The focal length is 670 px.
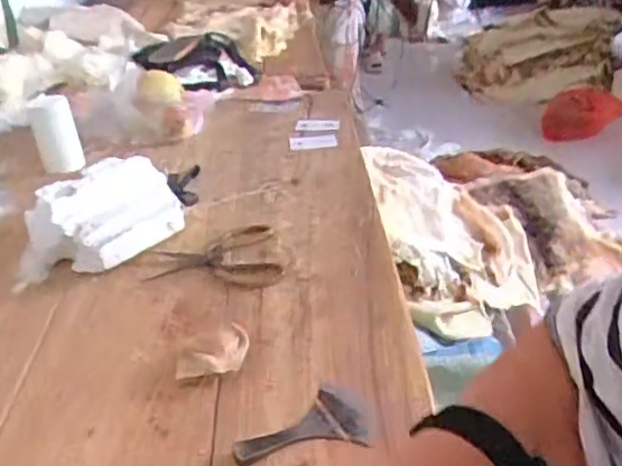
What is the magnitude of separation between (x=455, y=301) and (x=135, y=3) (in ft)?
5.876

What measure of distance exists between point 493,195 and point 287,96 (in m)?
0.970

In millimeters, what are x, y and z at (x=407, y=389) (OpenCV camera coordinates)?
(93, 151, 642)

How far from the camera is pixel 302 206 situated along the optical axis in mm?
993

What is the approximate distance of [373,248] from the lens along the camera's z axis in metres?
0.871

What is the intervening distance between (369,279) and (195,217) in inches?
11.09

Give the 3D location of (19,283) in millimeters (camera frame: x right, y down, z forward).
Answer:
(-377, 66, 873)

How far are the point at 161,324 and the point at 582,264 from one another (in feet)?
5.067

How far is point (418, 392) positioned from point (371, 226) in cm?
31.8

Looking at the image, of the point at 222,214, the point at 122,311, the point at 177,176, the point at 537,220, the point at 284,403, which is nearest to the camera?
the point at 284,403

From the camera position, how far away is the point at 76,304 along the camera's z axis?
2.635 feet

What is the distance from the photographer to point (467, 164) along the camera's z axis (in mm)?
2150

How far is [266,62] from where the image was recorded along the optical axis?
4.951ft

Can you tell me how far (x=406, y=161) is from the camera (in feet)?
5.258

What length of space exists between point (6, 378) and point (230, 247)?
0.327 meters

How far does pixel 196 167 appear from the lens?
1.082 meters

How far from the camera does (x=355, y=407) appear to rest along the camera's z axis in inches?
24.87

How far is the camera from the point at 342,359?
0.705 meters

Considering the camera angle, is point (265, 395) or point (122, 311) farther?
point (122, 311)

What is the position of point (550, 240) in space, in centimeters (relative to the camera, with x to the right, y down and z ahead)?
(70.0, 2.1, 193.3)

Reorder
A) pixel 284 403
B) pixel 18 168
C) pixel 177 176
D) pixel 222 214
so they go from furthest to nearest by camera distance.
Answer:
1. pixel 18 168
2. pixel 177 176
3. pixel 222 214
4. pixel 284 403

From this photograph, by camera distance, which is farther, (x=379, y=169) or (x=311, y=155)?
(x=379, y=169)
